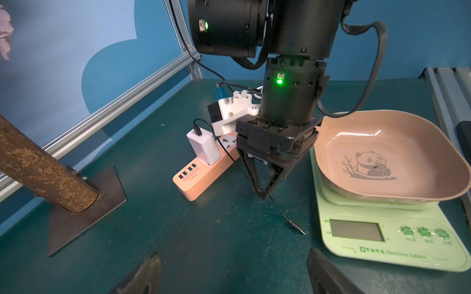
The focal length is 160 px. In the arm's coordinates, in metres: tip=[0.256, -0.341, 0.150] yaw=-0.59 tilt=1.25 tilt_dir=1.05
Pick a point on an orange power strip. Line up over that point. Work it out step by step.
Orange power strip: at (198, 175)
Where the gripper would land: (255, 293)
Error right in the image ≈ -0.080 m
Error up in the image ≈ 0.150 m
Image right, in the arm's axes = (cos(yaw), sin(yaw)) = (cos(-0.59), sin(-0.59)) = (0.831, -0.556)
Image up, in the arm's axes = (-sin(yaw), cos(yaw)) = (0.556, 0.831)
Move = error right · image right + error up · image up = -0.080 · (0.831, -0.556) + 0.150 · (0.556, 0.831) = (0.017, 0.169) m
Goal = tip + move = (0.256, -0.341) + (0.017, 0.169) = (0.273, -0.172) m
Length of the move = √(0.017² + 0.169²) = 0.170 m
Lined up to begin with (within 0.02 m)? 0.170 ≥ 0.02, so no
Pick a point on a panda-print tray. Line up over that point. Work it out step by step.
Panda-print tray: at (386, 156)
Where the gripper would land: (255, 293)
Error right in the image ≈ 0.200 m
Error up in the image ≈ 0.133 m
Image right, in the arm's axes = (cos(yaw), sin(yaw)) = (cos(-0.59), sin(-0.59)) = (0.831, -0.556)
Image up, in the arm's axes = (-sin(yaw), cos(yaw)) = (0.556, 0.831)
Move = error right · image right + error up · image up = 0.200 · (0.831, -0.556) + 0.133 · (0.556, 0.831) = (0.240, -0.001) m
Goal = tip + move = (0.256, -0.341) + (0.240, -0.001) = (0.496, -0.342) m
Length of the move = √(0.240² + (-0.001)²) = 0.240 m
Lined up to begin with (within 0.02 m)? 0.240 ≥ 0.02, so no
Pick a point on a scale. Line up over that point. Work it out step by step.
Scale: at (376, 232)
Where the gripper would land: (255, 293)
Error right in the image ≈ 0.147 m
Error up in the image ≈ 0.047 m
Image right, in the arm's axes = (cos(yaw), sin(yaw)) = (cos(-0.59), sin(-0.59)) = (0.831, -0.556)
Image up, in the arm's axes = (-sin(yaw), cos(yaw)) = (0.556, 0.831)
Move = error right · image right + error up · image up = 0.147 · (0.831, -0.556) + 0.047 · (0.556, 0.831) = (0.148, -0.043) m
Goal = tip + move = (0.256, -0.341) + (0.148, -0.043) = (0.404, -0.384) m
Length of the move = √(0.148² + (-0.043)²) = 0.154 m
Lined up to begin with (within 0.02 m)? 0.154 ≥ 0.02, so no
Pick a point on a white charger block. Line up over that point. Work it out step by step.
White charger block: at (203, 143)
Where the gripper would land: (255, 293)
Error right in the image ≈ -0.060 m
Error up in the image ≈ 0.174 m
Image right, in the arm's axes = (cos(yaw), sin(yaw)) = (cos(-0.59), sin(-0.59)) = (0.831, -0.556)
Image up, in the arm's axes = (-sin(yaw), cos(yaw)) = (0.556, 0.831)
Move = error right · image right + error up · image up = -0.060 · (0.831, -0.556) + 0.174 · (0.556, 0.831) = (0.047, 0.178) m
Goal = tip + move = (0.256, -0.341) + (0.047, 0.178) = (0.303, -0.163) m
Length of the move = √(0.047² + 0.178²) = 0.184 m
Lined up to begin with (within 0.02 m)? 0.184 ≥ 0.02, so no
